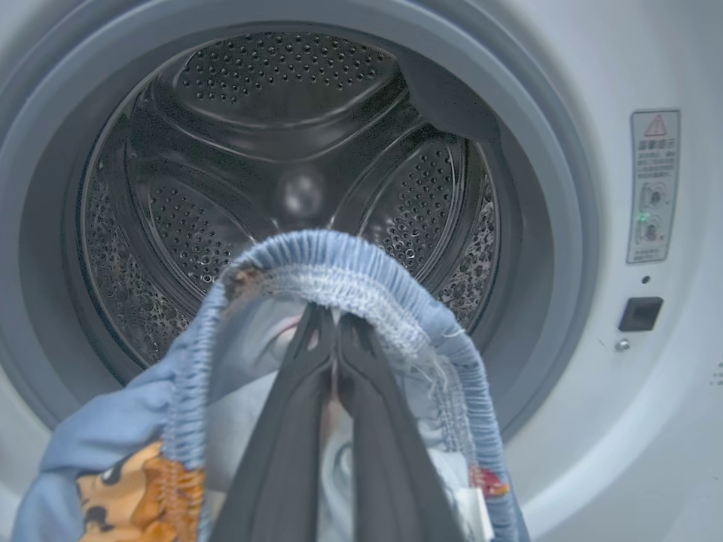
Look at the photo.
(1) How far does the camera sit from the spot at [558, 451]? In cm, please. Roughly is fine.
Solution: 27 cm
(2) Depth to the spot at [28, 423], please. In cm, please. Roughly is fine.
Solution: 21 cm
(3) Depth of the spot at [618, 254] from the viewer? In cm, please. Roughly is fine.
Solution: 21 cm
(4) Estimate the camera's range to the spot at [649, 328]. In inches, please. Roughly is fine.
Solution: 9 in
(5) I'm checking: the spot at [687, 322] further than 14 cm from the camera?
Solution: Yes
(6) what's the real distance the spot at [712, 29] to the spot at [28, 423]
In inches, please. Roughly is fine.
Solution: 16 in
